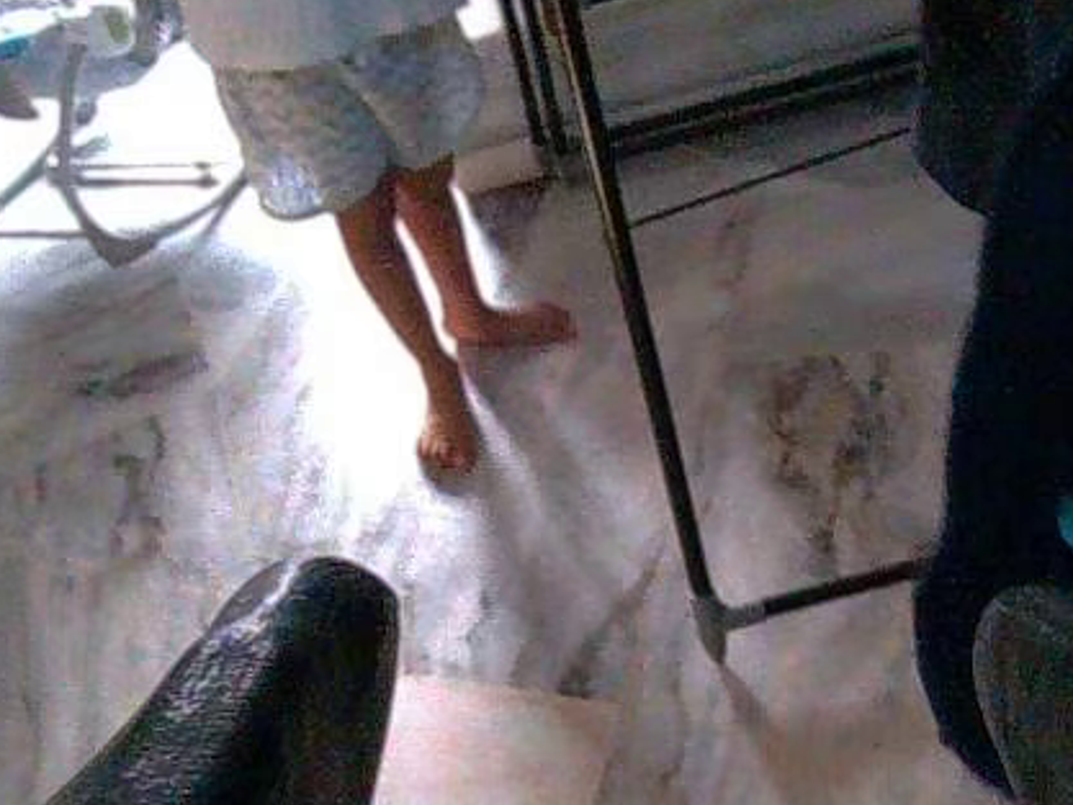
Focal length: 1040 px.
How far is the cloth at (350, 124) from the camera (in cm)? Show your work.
Actual size ≈ 22.4 cm
Edge pixels: (243, 147), (482, 96)
Size in the image = √((482 − 243)² + (147 − 96)²) = 244 px
Distance = focal length × actual size / size in the image = 1040 × 22.4 / 244 = 95.5 cm
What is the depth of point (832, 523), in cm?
96.6
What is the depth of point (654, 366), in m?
0.752
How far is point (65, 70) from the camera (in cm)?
130.0
